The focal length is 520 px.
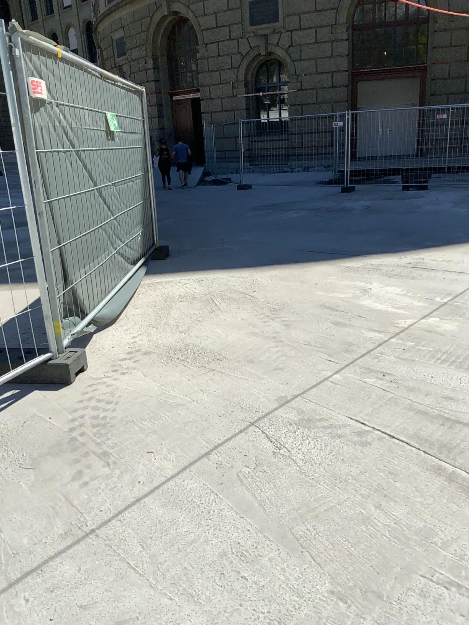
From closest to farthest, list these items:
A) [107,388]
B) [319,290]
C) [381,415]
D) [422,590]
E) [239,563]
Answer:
[422,590] < [239,563] < [381,415] < [107,388] < [319,290]

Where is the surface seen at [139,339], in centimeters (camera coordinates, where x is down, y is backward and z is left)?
(21, -380, 70)

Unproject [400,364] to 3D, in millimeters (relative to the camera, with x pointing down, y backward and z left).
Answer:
(336, -3287, -1044)

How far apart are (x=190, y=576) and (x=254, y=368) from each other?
1.65 metres

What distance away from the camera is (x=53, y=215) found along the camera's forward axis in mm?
3293

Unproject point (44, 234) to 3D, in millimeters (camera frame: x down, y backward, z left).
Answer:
(-475, -3240, 1193)

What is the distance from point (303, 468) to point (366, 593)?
26.2 inches

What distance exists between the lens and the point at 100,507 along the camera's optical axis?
209 cm

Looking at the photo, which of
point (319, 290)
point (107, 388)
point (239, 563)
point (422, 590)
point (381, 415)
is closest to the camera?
point (422, 590)

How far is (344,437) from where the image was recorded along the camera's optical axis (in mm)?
2494

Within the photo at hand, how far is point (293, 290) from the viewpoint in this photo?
4.88 metres

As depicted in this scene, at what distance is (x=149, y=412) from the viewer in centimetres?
278

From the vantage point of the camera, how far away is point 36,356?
349 centimetres

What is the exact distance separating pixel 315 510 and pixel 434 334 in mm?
2143

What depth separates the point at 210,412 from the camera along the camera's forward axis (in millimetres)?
2768

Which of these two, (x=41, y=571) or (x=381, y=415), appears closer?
(x=41, y=571)

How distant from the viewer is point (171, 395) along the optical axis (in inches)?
117

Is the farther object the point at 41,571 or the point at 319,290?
the point at 319,290

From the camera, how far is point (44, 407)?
9.47 ft

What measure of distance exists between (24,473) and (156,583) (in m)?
0.93

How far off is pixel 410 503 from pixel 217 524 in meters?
0.76

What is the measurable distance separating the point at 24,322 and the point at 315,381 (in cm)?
238
